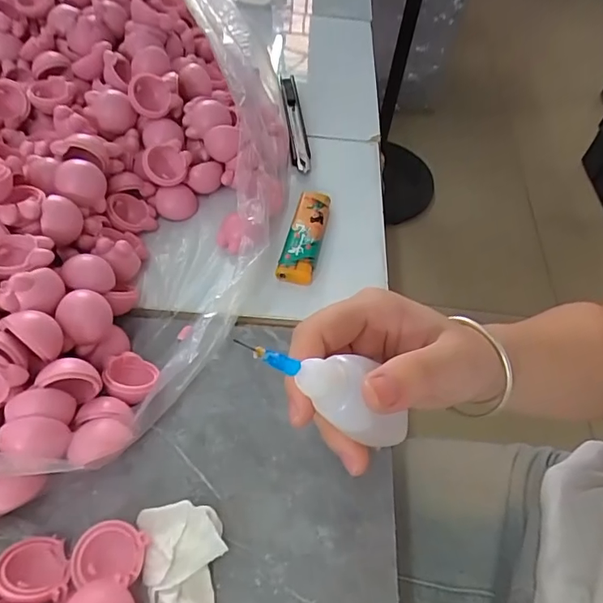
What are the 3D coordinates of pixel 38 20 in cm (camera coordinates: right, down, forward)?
(-20.4, -21.7, 38.2)

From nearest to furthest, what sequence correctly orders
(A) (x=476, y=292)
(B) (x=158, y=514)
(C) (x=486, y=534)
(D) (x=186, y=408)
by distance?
(B) (x=158, y=514), (D) (x=186, y=408), (C) (x=486, y=534), (A) (x=476, y=292)

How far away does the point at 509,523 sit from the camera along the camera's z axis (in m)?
0.409

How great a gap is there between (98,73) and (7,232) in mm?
164

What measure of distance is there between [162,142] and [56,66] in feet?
0.380

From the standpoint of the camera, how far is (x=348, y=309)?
0.735 ft

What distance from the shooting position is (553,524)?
14.47 inches

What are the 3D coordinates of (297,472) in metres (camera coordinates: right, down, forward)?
(-0.002, 0.088, 0.255)

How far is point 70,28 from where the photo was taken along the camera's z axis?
0.366 meters

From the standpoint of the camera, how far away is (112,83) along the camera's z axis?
353 mm

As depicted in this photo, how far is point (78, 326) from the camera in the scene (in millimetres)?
255

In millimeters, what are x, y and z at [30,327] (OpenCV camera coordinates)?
(-126, 12, 230)

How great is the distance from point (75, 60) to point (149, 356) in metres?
0.247

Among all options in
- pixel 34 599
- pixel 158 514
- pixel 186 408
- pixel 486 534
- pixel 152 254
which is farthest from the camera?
pixel 486 534

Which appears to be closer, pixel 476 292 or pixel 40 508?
pixel 40 508

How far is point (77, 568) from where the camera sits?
0.697 feet

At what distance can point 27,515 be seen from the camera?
0.760 ft

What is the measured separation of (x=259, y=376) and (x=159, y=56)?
0.247m

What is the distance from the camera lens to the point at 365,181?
0.396 metres

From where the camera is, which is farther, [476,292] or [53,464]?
[476,292]

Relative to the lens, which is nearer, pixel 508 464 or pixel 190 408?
pixel 190 408

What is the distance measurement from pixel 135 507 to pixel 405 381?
14.9 cm
